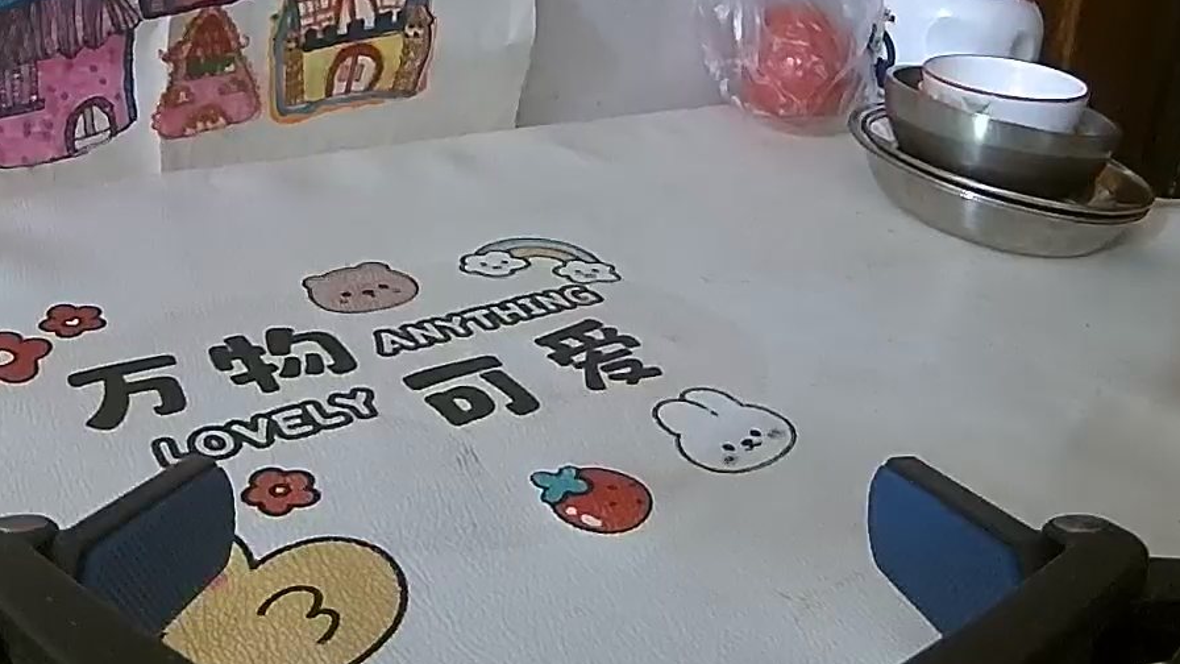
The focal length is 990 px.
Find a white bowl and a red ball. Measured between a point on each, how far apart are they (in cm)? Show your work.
White bowl: pixel (1055, 103), depth ~ 41.8 cm
Red ball: pixel (800, 61), depth ~ 54.5 cm
Gap in the image plane ~ 10.2 cm
Depth gap = 54.5 - 41.8 = 12.7 cm
Distance = sqrt(gap in the image plane**2 + depth gap**2) = sqrt(10.2**2 + 12.7**2) = 16.3 cm
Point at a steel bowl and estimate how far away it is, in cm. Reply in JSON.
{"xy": [1012, 157], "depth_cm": 42.2}
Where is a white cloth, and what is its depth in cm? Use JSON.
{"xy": [1172, 382], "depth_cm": 32.6}
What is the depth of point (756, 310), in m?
0.355
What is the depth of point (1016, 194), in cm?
40.2
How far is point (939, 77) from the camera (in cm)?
49.2
